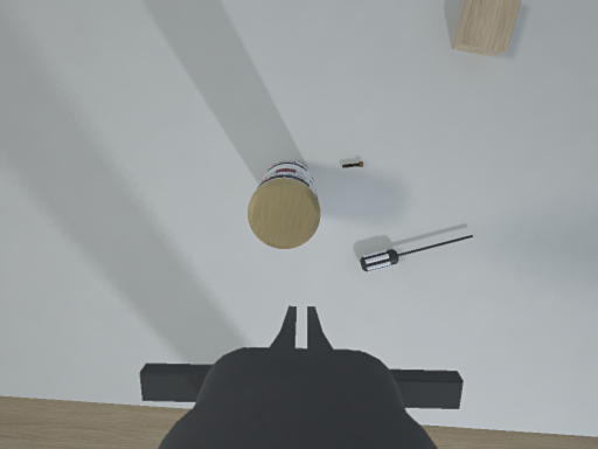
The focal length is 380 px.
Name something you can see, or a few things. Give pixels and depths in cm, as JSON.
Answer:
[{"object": "can", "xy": [285, 206], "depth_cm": 27.1}, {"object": "block", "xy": [486, 26], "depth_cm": 33.9}, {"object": "bolt", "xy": [353, 165], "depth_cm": 39.2}, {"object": "screwdriver", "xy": [393, 256], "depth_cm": 40.5}]

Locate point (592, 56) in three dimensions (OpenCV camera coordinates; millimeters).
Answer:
(284, -162, 369)

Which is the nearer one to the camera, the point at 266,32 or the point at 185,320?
the point at 266,32

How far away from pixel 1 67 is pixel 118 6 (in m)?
0.131

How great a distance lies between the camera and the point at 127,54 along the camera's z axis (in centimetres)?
36.8

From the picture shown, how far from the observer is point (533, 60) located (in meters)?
0.370

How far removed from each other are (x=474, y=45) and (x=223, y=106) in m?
0.240

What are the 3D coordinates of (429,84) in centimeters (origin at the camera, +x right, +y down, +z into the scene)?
(12.8, -13.7, 37.6)

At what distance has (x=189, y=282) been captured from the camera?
0.431 metres

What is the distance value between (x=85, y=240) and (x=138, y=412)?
1.297 metres

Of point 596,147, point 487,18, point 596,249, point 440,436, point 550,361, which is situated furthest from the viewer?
point 440,436

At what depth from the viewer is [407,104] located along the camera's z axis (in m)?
0.381

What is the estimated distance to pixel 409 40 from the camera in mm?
365

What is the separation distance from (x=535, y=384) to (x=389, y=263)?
0.253m

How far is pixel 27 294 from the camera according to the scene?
434mm

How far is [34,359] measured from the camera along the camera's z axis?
45.7cm

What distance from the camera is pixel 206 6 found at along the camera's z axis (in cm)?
35.7

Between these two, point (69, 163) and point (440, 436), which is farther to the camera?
point (440, 436)
